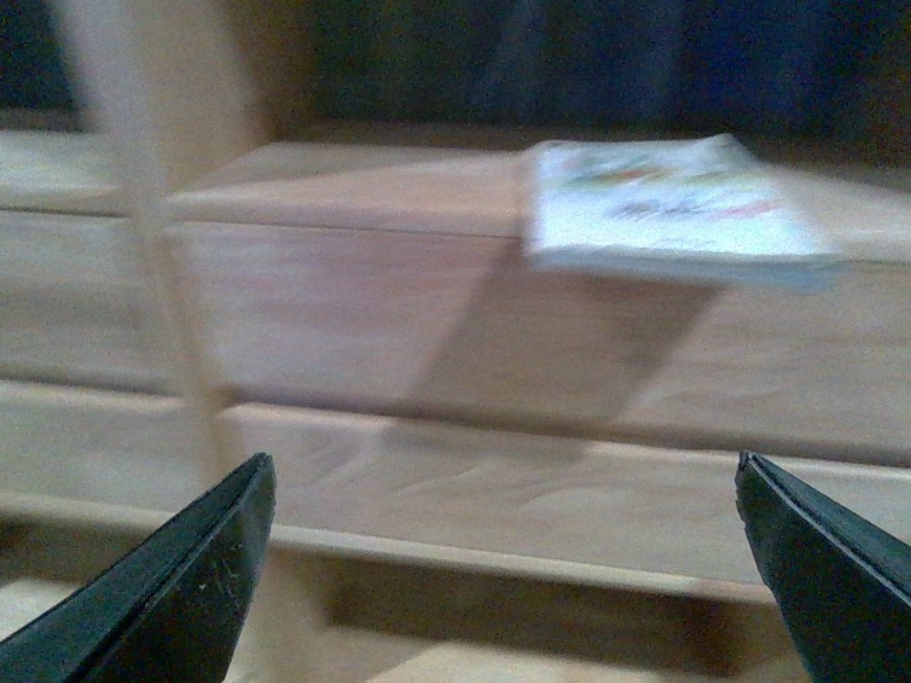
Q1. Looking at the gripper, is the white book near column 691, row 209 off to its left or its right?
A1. Right.

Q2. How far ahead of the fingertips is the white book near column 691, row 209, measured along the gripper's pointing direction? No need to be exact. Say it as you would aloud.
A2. Twenty-three centimetres.

